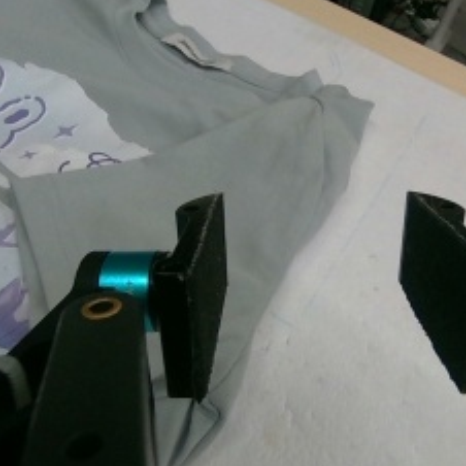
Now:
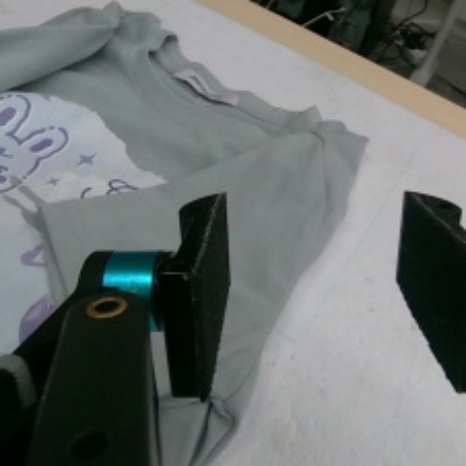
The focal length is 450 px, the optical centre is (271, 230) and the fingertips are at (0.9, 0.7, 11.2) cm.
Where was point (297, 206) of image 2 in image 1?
[294, 176]
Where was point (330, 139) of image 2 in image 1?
[331, 104]
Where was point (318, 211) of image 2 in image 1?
[317, 182]
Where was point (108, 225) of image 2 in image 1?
[87, 202]
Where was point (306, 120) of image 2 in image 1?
[305, 85]
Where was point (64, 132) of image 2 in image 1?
[41, 102]
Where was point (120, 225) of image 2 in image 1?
[100, 202]
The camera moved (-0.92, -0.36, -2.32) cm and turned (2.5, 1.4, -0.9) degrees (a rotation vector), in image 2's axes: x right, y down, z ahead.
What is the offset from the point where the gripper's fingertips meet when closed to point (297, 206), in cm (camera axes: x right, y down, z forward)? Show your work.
In image 1: (294, 176)
Lens distortion: small
Without the rotation = (294, 176) rotated by (-2.5, -1.4, 0.9) degrees = (284, 196)
Shift in x = 284 − 297 = -13 px
Pixels from centre = 284 − 271 = 13 px
Depth = (focal length × move right − pixels from centre × move ahead) ÷ shift = (450 × (-0.92) − 13 × (-2.32)) ÷ (-13) = (-414 − (-30.16)) ÷ (-13) = -383.84 ÷ (-13) = 29.5 cm
Right of the camera = (x − centre x) × depth ÷ focal length = (297 − 271) × 29.5 ÷ 450 = 1.7 cm
Down from the camera = (y − centre y) × depth ÷ focal length = (206 − 230) × 29.5 ÷ 450 = -1.6 cm
From the fingertips = (right, down, depth) − fingertips = (1.7, -1.6, 29.5) − (0.9, 0.7, 11.2) = (0.8, -2.3, 18.3) cm
Would the fingertips close on that exact spot? no
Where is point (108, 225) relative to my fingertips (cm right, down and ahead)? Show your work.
In image 1: (87, 202)
Lens distortion: small
Without the rotation = (87, 202) rotated by (-2.5, -1.4, 0.9) degrees = (75, 218)
Shift in x = 75 − 108 = -33 px
Pixels from centre = 75 − 271 = -196 px
Depth = (focal length × move right − pixels from centre × move ahead) ÷ shift = (450 × (-0.92) − (-196) × (-2.32)) ÷ (-33) = (-414 − 454.72) ÷ (-33) = -868.72 ÷ (-33) = 26.3 cm
Right of the camera = (x − centre x) × depth ÷ focal length = (108 − 271) × 26.3 ÷ 450 = -9.5 cm
Down from the camera = (y − centre y) × depth ÷ focal length = (225 − 230) × 26.3 ÷ 450 = -0.3 cm
From the fingertips = (right, down, depth) − fingertips = (-9.5, -0.3, 26.3) − (0.9, 0.7, 11.2) = (-10.4, -1.0, 15.1) cm
Would the fingertips close on that exact spot? no
